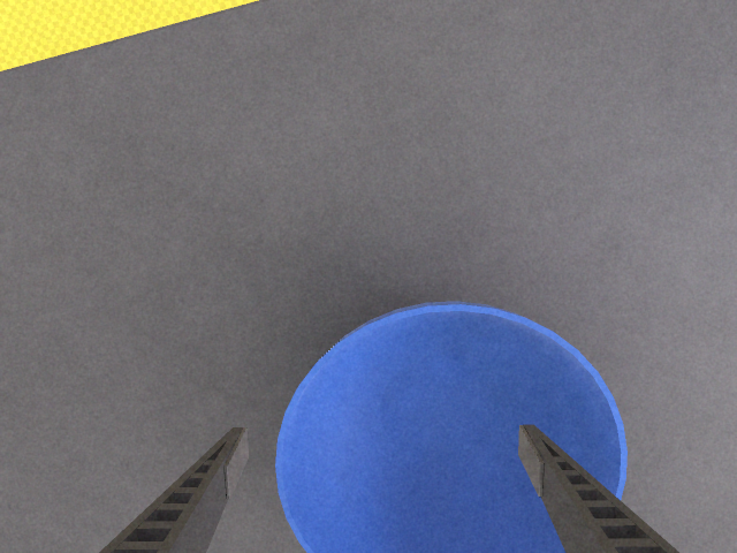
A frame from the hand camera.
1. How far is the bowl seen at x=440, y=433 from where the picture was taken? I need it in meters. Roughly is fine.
0.33 m
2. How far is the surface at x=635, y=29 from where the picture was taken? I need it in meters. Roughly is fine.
0.28 m
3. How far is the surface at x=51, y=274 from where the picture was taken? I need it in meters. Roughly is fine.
0.31 m
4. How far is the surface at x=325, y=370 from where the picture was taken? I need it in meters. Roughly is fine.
0.28 m
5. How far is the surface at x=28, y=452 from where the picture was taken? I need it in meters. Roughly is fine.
0.34 m
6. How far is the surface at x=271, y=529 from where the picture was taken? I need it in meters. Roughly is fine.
0.35 m
